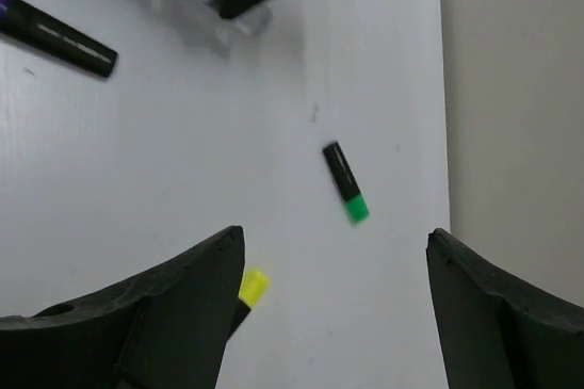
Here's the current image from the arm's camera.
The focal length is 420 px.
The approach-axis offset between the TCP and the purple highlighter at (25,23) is 0.180 m.
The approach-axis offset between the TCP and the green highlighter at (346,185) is 0.245 m.
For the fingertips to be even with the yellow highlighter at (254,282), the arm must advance 0.105 m.
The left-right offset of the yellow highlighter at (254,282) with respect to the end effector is 0.088 m to the left.
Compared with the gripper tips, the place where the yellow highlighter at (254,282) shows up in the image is lower.
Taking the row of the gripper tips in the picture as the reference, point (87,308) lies below it.
